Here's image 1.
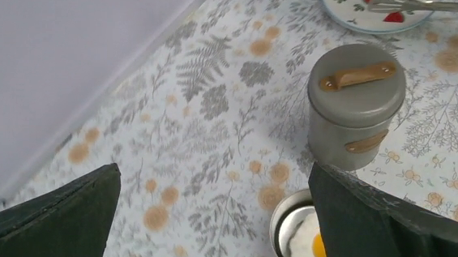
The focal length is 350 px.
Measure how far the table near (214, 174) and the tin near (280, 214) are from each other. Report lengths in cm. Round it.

14cm or so.

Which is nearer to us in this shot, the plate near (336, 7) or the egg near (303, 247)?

The egg is closest.

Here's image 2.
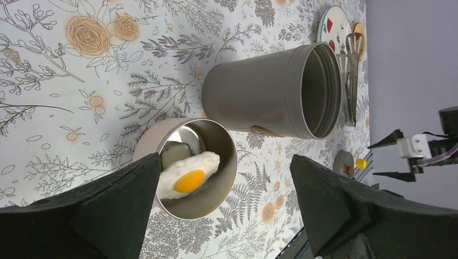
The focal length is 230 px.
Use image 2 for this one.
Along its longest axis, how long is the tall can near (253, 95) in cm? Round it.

I make the tall can near (253, 95) about 18cm.

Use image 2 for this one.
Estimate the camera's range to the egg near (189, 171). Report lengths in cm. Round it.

Close to 27cm.

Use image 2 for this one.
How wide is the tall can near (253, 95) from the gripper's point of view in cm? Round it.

Roughly 10cm.

